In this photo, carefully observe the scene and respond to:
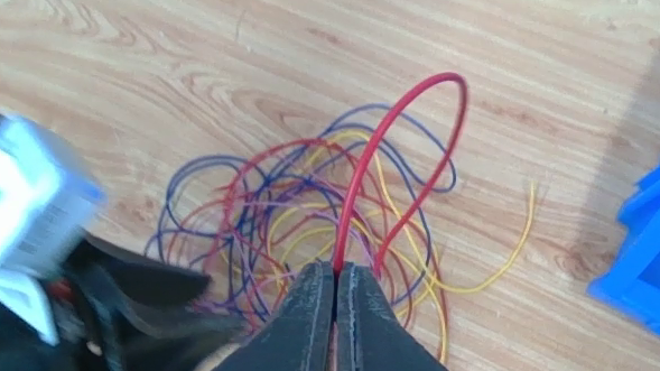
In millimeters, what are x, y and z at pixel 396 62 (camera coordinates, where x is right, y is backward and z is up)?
(47, -518, 88)

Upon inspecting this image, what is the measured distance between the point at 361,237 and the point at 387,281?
0.111 ft

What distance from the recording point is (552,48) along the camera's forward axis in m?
0.516

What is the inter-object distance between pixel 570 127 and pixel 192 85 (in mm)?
268

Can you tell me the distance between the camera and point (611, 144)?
19.45 inches

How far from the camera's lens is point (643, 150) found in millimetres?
492

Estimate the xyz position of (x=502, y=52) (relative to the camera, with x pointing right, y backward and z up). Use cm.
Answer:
(12.3, -51.6, 9.5)

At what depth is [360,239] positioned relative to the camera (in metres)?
0.478

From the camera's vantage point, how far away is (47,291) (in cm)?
27.3

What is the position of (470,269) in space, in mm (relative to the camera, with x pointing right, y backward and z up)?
(92, -475, -55)

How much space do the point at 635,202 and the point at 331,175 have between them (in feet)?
0.638

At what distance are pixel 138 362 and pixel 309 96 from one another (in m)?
0.254

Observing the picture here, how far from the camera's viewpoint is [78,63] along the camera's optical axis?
0.528 metres

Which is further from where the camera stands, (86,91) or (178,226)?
(86,91)

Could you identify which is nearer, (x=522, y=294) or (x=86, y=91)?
(x=522, y=294)

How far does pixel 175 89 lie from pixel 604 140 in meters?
0.302

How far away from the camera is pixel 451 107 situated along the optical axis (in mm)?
507

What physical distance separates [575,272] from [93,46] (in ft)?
1.231

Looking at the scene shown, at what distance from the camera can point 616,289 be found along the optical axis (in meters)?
0.410

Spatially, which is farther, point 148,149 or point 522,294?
point 148,149

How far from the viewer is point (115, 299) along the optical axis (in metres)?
0.282
